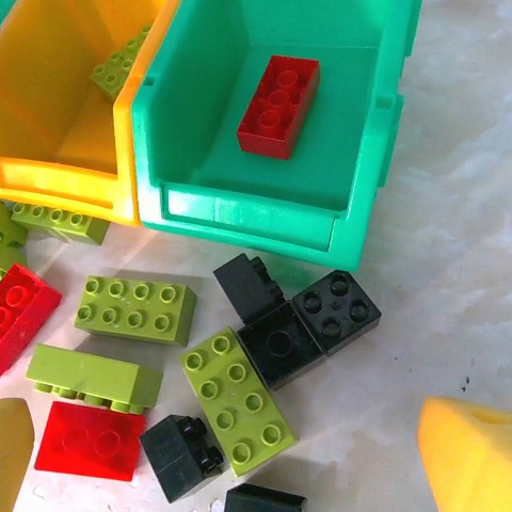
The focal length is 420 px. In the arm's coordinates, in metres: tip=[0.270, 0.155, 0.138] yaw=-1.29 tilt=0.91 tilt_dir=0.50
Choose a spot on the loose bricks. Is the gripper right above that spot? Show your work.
Loose bricks: at (137, 309)
Where the gripper would land: (288, 435)
Offset right in the image ≈ -0.079 m
Offset up in the image ≈ 0.066 m
Image right, in the arm's axes = (cos(yaw), sin(yaw)) = (cos(-1.29), sin(-1.29)) = (0.277, -0.961)
Image up, in the arm's axes = (-sin(yaw), cos(yaw)) = (0.961, 0.277)
Move = offset right × image right + offset up × image up = -0.079 × (0.277, -0.961) + 0.066 × (0.961, 0.277) = (0.042, 0.094) m
Goal = tip + move = (0.270, 0.155) + (0.042, 0.094) = (0.312, 0.249) m
Length of the move = √(0.042² + 0.094²) = 0.103 m
Lined up (within 0.02 m)? 0.103 ≥ 0.02, so no
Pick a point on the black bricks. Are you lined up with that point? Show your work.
Black bricks: at (277, 346)
Where the gripper would land: (288, 435)
Offset right in the image ≈ -0.003 m
Offset up in the image ≈ 0.040 m
Image right, in the arm's axes = (cos(yaw), sin(yaw)) = (cos(-1.29), sin(-1.29)) = (0.277, -0.961)
Image up, in the arm's axes = (-sin(yaw), cos(yaw)) = (0.961, 0.277)
Move = offset right × image right + offset up × image up = -0.003 × (0.277, -0.961) + 0.040 × (0.961, 0.277) = (0.038, 0.014) m
Goal = tip + move = (0.270, 0.155) + (0.038, 0.014) = (0.308, 0.169) m
Length of the move = √(0.038² + 0.014²) = 0.040 m
Lined up (within 0.02 m)? 0.040 ≥ 0.02, so no
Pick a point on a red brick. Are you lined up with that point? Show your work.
Red brick: at (278, 91)
Where the gripper would land: (288, 435)
Offset right in the image ≈ 0.009 m (measured in the arm's xy plane; from this camera angle, the point appears left of the landing spot)
Offset up in the image ≈ 0.195 m
Image right, in the arm's axes = (cos(yaw), sin(yaw)) = (cos(-1.29), sin(-1.29)) = (0.277, -0.961)
Image up, in the arm's axes = (-sin(yaw), cos(yaw)) = (0.961, 0.277)
Move = offset right × image right + offset up × image up = 0.009 × (0.277, -0.961) + 0.195 × (0.961, 0.277) = (0.190, 0.045) m
Goal = tip + move = (0.270, 0.155) + (0.190, 0.045) = (0.460, 0.200) m
Length of the move = √(0.190² + 0.045²) = 0.195 m
Lined up (within 0.02 m)? 0.195 ≥ 0.02, so no
